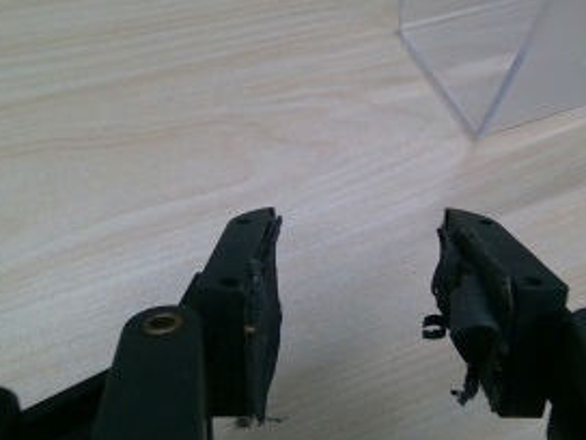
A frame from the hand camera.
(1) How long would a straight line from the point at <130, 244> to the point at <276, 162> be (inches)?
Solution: 2.3 inches.
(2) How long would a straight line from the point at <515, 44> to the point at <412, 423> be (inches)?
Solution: 6.7 inches.
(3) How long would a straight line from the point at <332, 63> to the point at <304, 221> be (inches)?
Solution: 3.0 inches.
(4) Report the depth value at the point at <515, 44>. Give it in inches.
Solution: 8.0 inches.
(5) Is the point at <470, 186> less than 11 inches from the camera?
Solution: Yes.
